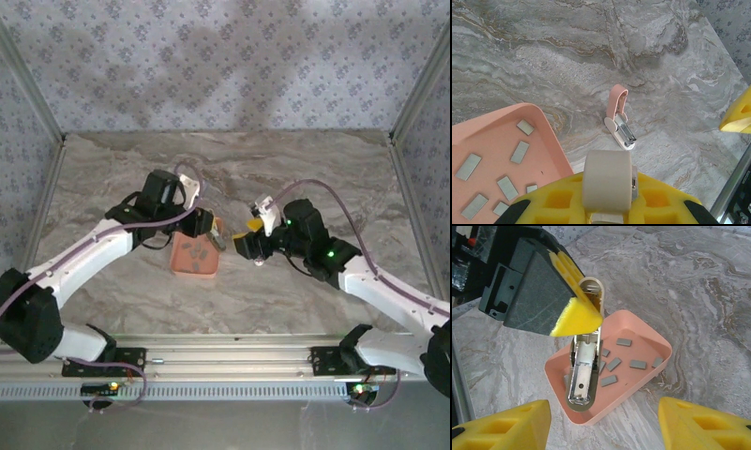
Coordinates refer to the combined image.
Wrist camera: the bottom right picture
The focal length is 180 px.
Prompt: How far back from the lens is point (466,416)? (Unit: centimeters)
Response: It's 33.8 cm away.

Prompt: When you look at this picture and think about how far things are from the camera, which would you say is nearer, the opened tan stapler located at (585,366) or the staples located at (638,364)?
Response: The closer one is the opened tan stapler.

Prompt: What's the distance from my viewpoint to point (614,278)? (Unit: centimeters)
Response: I'd estimate 46.6 cm.

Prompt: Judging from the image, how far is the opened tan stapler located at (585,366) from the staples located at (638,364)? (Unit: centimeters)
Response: Just about 16.5 cm.

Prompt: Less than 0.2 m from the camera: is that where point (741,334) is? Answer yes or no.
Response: no

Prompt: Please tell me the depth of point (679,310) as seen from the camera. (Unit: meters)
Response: It's about 0.357 m away.

